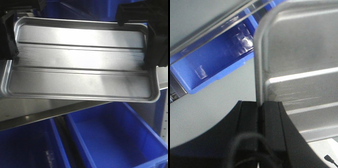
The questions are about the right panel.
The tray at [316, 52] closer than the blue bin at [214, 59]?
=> yep
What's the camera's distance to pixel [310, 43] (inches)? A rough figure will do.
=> 5 in
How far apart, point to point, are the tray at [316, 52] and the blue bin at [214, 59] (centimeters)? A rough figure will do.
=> 74 cm
